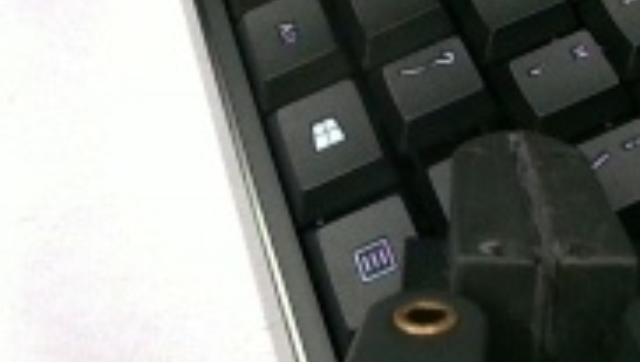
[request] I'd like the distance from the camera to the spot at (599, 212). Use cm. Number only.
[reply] 7
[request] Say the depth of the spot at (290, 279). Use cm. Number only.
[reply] 12
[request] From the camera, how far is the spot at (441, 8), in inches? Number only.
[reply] 5
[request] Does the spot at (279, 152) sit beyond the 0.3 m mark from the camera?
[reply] Nope.
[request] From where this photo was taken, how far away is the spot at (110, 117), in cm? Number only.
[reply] 16
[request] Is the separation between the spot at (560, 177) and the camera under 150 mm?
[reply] Yep.
